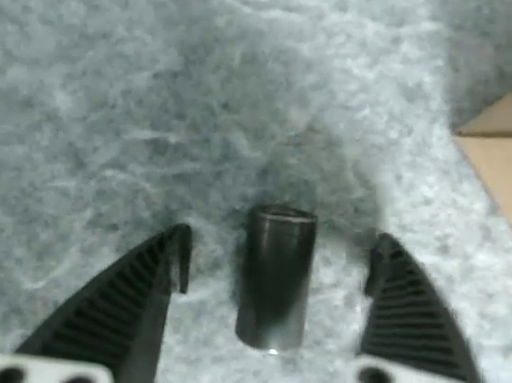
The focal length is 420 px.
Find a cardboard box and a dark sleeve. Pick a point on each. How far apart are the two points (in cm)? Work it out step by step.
Cardboard box: pixel (488, 152), depth ≈ 10.3 cm
Dark sleeve: pixel (275, 274), depth ≈ 9.9 cm
Offset across the image ≈ 5.9 cm
Depth offset = 10.3 − 9.9 = 0.4 cm
Distance = √(offset across the image² + depth offset²) = √(5.9² + 0.4²) = 5.9 cm
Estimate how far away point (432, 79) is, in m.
0.107
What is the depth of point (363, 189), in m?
0.109
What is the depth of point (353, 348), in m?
0.113
